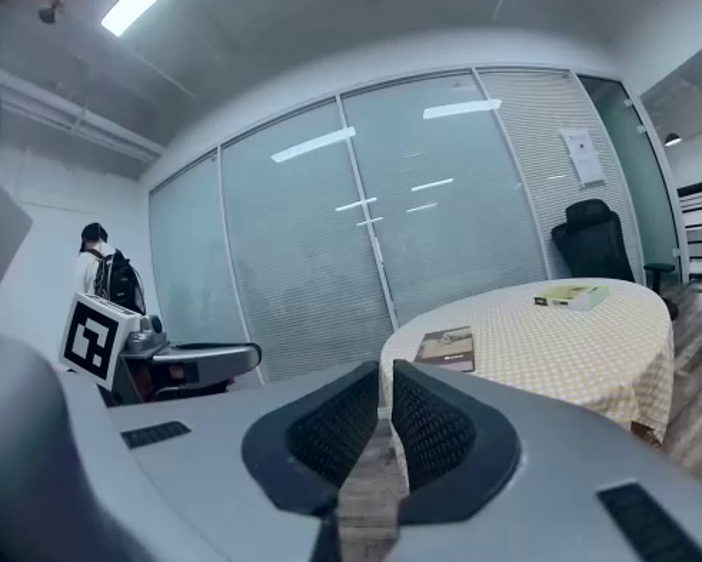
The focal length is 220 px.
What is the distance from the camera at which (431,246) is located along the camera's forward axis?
125.9 centimetres

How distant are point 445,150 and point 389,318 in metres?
1.166

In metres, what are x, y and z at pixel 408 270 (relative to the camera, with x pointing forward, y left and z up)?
(1.303, -0.352, 0.059)

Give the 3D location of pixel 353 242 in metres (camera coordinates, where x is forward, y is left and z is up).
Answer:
(1.361, -0.015, 0.244)

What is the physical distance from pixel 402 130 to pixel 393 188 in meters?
0.430

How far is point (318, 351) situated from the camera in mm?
1477

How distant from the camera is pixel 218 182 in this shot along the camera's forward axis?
1.566 m

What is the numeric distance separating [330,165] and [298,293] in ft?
2.954

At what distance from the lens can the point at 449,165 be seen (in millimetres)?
1184

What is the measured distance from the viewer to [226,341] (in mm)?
1649

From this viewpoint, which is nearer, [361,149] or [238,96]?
[361,149]

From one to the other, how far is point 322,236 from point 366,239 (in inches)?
11.60

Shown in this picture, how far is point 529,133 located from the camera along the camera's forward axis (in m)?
1.011

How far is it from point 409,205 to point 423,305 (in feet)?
2.100

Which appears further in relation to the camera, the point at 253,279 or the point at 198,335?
the point at 198,335

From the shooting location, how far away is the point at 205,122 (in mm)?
1552

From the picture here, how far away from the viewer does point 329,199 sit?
1373 millimetres

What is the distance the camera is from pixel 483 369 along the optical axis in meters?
0.439

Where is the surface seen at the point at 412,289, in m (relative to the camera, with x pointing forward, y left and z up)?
(1.307, -0.379, -0.058)

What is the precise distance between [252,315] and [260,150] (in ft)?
4.063

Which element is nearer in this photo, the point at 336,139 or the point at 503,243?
the point at 503,243
